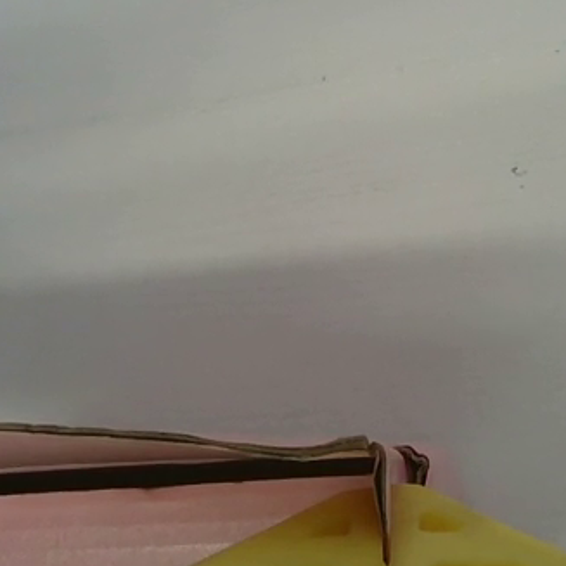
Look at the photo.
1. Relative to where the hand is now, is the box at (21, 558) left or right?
left
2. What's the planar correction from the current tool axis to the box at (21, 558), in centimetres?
11.4cm left / 10.7cm down
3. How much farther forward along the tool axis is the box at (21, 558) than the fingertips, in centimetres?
roughly 8.3cm
